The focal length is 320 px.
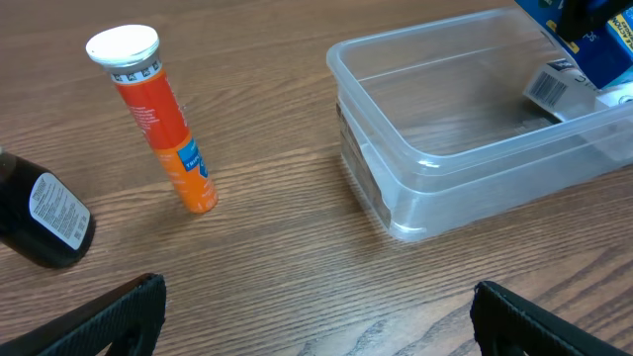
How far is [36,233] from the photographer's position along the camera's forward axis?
0.200m

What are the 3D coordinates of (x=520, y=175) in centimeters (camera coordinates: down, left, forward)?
(-0.2, -13.9, 21.9)

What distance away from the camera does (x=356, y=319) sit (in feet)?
0.669

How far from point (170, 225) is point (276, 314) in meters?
0.112

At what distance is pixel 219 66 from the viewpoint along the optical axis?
404 millimetres

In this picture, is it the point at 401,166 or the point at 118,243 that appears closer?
the point at 401,166

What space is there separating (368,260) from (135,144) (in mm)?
250

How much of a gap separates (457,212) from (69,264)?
0.925ft

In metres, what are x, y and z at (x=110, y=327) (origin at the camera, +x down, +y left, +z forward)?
(0.033, 0.046, 0.071)

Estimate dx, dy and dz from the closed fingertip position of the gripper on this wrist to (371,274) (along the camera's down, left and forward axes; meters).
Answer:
(0.033, -0.038, 0.128)

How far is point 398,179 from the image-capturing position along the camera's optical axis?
0.202 m

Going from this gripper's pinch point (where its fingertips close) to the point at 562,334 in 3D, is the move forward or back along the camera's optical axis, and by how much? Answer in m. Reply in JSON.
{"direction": "back", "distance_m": 0.032}

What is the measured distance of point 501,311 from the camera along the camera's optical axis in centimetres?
8.1

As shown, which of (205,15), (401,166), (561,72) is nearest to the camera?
(401,166)

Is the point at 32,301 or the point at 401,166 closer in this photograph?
the point at 401,166

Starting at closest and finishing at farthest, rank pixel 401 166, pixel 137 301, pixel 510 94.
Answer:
pixel 137 301 → pixel 401 166 → pixel 510 94

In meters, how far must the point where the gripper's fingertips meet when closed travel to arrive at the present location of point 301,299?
0.127

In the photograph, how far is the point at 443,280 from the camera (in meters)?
0.219

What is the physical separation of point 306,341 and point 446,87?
11.88 inches

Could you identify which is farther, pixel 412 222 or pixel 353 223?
pixel 353 223

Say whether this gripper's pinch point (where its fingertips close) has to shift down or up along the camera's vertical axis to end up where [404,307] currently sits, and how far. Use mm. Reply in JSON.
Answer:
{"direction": "down", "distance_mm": 50}

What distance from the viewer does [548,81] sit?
1.007ft

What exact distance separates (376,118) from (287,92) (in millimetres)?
199

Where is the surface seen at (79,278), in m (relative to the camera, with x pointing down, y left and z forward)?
(0.071, 0.170, 0.226)

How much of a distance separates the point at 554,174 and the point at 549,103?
115 millimetres

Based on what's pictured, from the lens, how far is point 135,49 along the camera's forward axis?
0.512 ft

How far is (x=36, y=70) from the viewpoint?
16.17 inches
